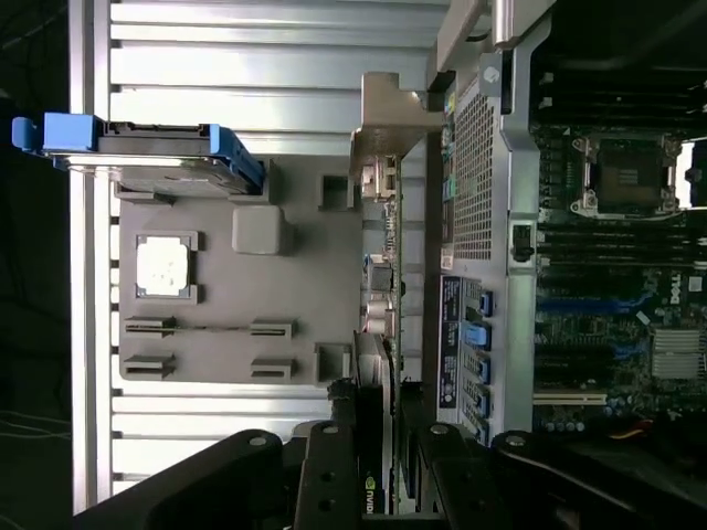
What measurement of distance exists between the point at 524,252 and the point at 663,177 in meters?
0.25

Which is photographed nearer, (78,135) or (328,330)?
(78,135)

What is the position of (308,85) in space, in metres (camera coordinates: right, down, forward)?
(-0.040, -0.168, 0.393)

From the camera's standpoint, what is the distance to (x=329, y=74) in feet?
1.29

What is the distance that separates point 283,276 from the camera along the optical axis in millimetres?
393

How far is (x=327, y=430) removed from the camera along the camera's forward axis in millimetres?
110

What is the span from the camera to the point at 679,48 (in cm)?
33.9

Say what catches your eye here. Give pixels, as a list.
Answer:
- gpu [381,298]

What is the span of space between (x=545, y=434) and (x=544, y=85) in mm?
306

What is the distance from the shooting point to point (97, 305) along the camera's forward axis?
397mm

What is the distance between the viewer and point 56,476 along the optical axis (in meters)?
1.24

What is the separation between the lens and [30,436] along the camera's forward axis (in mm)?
1233

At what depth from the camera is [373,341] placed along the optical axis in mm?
157

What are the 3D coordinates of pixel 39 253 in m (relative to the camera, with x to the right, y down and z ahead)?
(-0.872, -0.047, 1.198)

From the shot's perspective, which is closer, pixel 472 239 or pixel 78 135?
pixel 78 135

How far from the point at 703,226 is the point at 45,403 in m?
1.52

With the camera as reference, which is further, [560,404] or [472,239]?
[560,404]

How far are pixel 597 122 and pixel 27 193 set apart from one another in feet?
4.55
